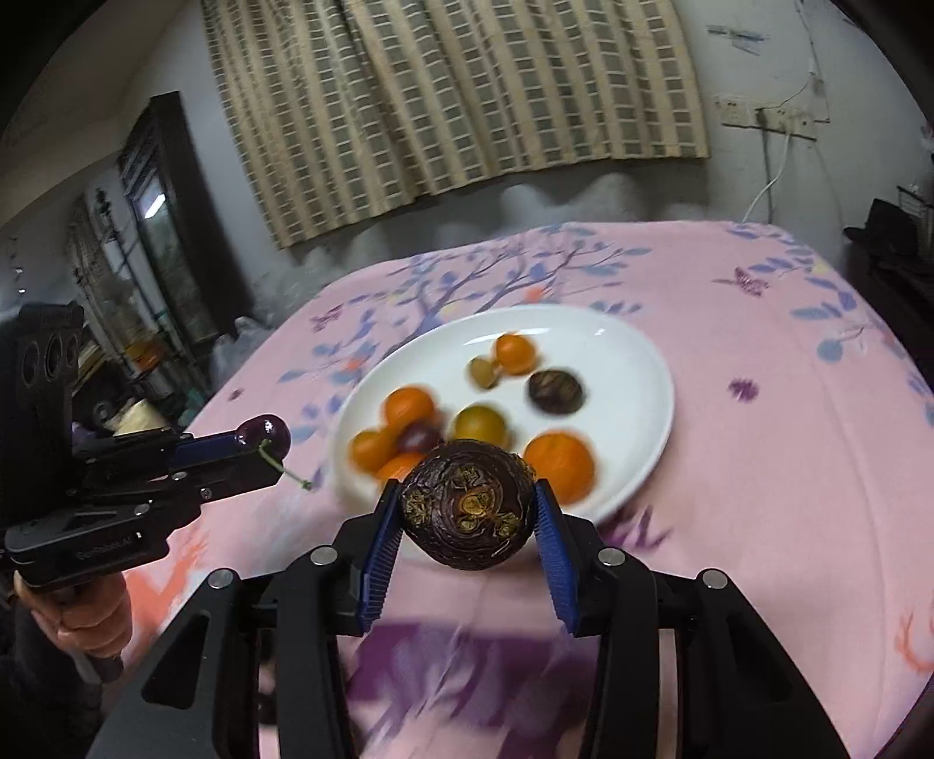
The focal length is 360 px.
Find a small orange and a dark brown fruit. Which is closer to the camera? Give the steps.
Small orange: pixel (559, 457), depth ≈ 18.4 cm
Dark brown fruit: pixel (468, 499), depth ≈ 10.3 cm
Comparison: 10.3 < 18.4
Answer: dark brown fruit
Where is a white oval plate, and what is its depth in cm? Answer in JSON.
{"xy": [627, 412], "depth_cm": 22.8}
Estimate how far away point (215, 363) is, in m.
1.06
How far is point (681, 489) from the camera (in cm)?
18.0
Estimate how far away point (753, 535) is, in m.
0.14
